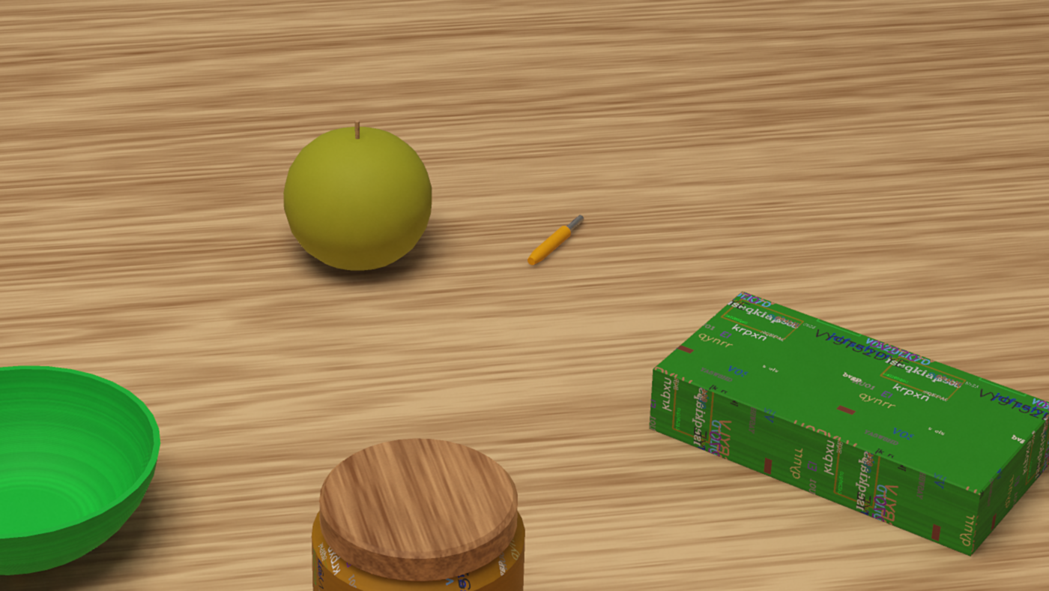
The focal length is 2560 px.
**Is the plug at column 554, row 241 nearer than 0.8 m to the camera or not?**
nope

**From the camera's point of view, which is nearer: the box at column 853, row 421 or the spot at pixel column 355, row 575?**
spot at pixel column 355, row 575

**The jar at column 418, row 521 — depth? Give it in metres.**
1.03

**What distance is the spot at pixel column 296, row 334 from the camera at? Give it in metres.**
1.32

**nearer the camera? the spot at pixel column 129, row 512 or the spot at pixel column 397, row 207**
spot at pixel column 129, row 512

